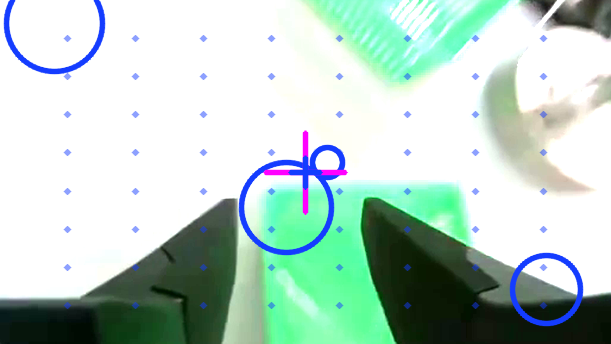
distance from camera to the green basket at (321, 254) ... 24.0 cm
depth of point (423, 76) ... 29.8 cm
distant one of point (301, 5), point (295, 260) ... point (301, 5)
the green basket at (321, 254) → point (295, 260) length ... 1.7 cm
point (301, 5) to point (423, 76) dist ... 10.7 cm
